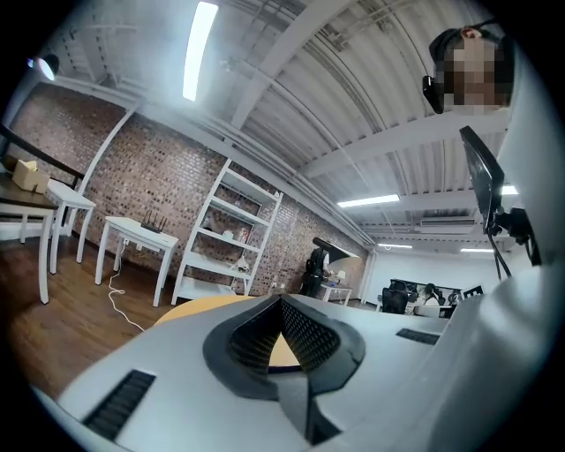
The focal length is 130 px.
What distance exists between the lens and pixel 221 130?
1.717 m

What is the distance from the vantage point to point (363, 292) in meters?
4.658

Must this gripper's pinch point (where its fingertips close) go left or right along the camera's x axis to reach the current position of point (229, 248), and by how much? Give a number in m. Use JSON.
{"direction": "left", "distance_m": 0.922}

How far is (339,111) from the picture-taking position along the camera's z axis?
54.63 inches

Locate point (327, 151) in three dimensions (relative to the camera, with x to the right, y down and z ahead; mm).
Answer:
(815, -1291, 2132)

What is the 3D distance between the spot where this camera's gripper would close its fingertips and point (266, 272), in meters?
2.703

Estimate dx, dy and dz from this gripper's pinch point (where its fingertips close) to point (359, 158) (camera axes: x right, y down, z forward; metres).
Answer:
(1.126, -1.013, 1.567)

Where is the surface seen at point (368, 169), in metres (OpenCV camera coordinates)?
(1.596, -1.001, 2.117)

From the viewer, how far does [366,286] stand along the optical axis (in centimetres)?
462.5

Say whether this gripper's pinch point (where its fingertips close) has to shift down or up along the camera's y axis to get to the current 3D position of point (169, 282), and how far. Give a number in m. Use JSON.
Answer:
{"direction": "down", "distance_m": 0.821}

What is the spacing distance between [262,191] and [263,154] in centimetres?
78.5

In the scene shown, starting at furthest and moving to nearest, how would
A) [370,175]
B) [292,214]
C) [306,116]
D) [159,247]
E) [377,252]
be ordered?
[377,252]
[292,214]
[370,175]
[306,116]
[159,247]

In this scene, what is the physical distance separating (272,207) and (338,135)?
5.785 feet

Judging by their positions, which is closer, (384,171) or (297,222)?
(384,171)

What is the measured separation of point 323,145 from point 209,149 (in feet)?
6.517

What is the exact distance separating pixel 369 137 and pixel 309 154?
110.8cm

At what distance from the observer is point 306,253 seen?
10.671 feet

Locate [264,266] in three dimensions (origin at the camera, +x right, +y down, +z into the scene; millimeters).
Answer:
(-352, 847, 2609)

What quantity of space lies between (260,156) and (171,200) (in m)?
1.637

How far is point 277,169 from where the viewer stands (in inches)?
96.87

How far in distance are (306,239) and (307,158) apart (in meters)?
1.871

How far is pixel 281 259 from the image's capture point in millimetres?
2832

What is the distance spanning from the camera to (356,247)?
4.733 meters

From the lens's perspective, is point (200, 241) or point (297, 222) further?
point (297, 222)

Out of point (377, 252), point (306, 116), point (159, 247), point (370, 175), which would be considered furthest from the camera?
point (377, 252)

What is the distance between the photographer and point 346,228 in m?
4.220

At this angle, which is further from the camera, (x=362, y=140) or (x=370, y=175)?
(x=370, y=175)
